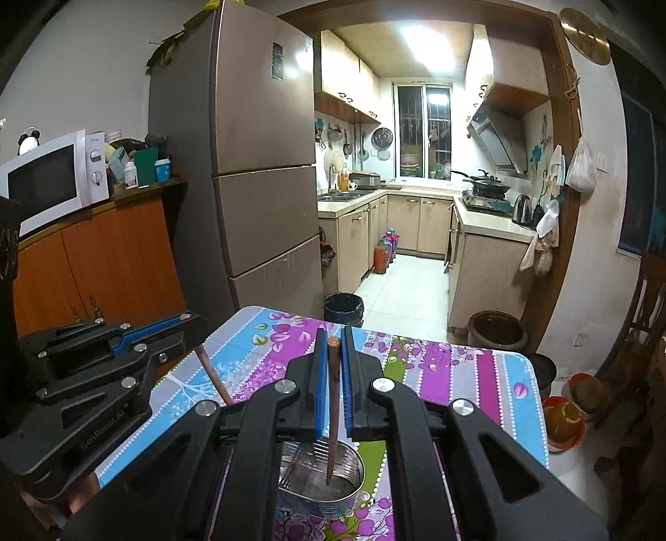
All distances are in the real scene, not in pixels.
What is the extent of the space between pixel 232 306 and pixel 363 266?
1.589m

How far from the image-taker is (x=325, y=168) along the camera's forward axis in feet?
8.146

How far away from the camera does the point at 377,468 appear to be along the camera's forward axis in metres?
0.293

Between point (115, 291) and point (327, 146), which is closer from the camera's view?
point (115, 291)

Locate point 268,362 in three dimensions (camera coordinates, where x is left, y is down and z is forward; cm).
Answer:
(14.2, 18.6, 51.2)

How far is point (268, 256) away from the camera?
965 millimetres

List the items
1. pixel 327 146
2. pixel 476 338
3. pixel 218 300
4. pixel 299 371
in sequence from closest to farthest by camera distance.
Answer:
pixel 299 371
pixel 218 300
pixel 476 338
pixel 327 146

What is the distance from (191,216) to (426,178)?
3063 mm

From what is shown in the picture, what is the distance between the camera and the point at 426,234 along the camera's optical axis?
284.7 centimetres

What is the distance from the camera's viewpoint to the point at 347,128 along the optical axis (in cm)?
278.9

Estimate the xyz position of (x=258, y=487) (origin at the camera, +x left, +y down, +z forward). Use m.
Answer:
(0.017, 0.046, 0.040)

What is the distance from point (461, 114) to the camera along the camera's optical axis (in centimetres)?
247.3

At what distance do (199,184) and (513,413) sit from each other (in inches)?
41.88

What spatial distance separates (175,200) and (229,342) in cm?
67.4

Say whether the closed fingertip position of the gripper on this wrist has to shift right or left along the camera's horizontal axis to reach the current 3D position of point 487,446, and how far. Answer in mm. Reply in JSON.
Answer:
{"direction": "right", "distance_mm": 42}

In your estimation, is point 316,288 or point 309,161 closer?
point 309,161

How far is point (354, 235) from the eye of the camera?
199.4 cm

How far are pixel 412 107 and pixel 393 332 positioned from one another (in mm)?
2857

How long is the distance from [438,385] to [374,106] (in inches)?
119.61

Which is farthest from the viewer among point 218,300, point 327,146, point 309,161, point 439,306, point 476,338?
point 327,146

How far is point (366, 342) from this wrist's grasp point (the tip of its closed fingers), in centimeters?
45.8

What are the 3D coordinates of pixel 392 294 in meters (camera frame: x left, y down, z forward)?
(-0.517, 0.172, 2.245)

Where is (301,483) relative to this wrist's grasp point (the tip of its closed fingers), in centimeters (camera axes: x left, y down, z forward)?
(4.7, 25.6, 13.8)

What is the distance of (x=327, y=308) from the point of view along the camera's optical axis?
1534 mm

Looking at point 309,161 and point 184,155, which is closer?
point 184,155

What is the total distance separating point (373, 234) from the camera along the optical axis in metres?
2.485

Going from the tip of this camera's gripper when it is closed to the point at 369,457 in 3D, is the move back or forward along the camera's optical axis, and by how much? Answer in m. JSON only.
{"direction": "forward", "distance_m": 0.185}
